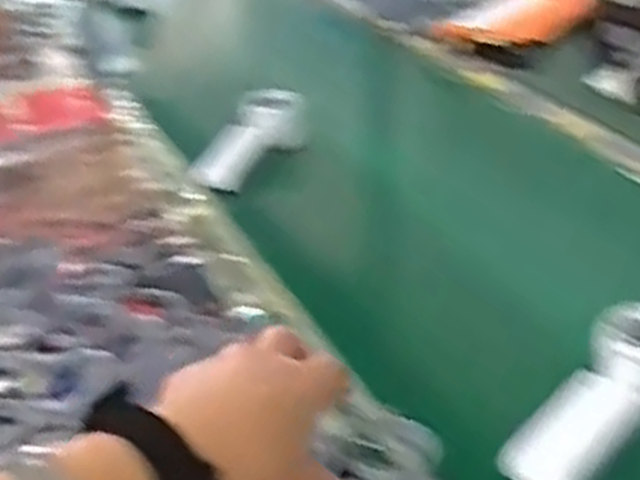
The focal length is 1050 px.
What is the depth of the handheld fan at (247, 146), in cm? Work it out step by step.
Edge pixels: (294, 91), (218, 191)
Real size ≈ 14.0 cm
Size in the image = √((294 - 218)² + (191 - 91)²) = 126 px
Depth = focal length · real size / size in the image = 1050 · 14.0 / 126 = 116.7 cm
